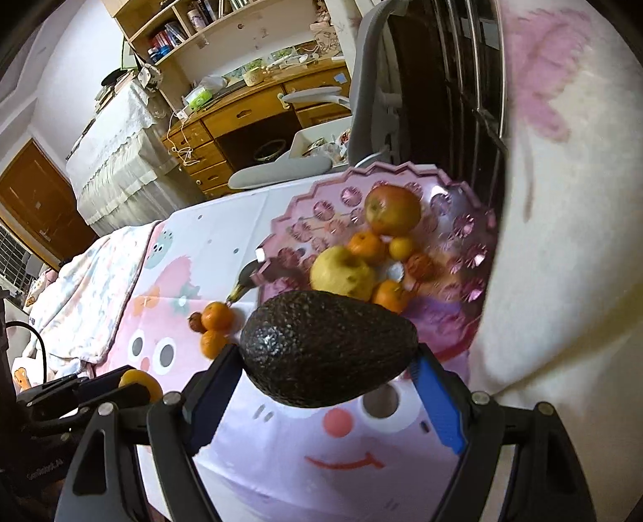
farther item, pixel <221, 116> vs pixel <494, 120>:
Pixel <221, 116>
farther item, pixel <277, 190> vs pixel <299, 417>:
Pixel <277, 190>
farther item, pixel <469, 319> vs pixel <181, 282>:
Pixel <181, 282>
